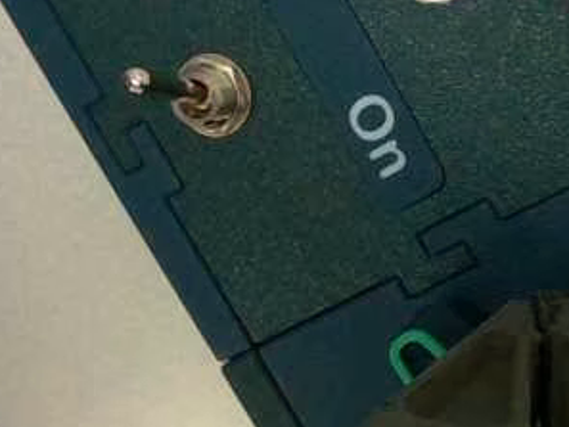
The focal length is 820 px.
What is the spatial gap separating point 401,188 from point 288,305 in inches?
1.45

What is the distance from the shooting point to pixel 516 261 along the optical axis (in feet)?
0.512

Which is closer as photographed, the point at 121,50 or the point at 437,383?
the point at 437,383

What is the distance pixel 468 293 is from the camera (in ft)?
0.531

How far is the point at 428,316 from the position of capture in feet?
0.547

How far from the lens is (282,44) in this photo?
16.6 centimetres

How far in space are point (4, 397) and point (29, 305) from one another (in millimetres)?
42

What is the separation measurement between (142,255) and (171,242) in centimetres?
11.4

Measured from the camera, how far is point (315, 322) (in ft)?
0.583

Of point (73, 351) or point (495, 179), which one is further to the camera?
point (73, 351)

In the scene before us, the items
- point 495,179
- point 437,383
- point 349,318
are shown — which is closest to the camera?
point 437,383

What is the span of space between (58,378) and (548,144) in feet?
0.773

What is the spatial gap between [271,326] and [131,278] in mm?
130

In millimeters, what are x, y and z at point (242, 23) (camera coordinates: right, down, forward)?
(-7, -38, 168)

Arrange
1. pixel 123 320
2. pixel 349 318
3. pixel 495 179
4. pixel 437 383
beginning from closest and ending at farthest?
1. pixel 437 383
2. pixel 495 179
3. pixel 349 318
4. pixel 123 320

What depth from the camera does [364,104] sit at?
0.530 ft

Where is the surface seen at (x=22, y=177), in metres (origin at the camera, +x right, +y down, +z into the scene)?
(-0.087, -0.013, 0.312)

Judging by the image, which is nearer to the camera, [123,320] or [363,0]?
[363,0]

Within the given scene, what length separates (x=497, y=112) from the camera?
151 millimetres

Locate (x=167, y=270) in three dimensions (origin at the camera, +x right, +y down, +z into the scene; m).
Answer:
(-0.024, 0.012, 0.190)

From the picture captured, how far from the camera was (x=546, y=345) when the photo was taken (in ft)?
0.378

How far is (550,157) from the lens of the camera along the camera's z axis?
148mm

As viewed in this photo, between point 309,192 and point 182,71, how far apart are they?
3.5 cm
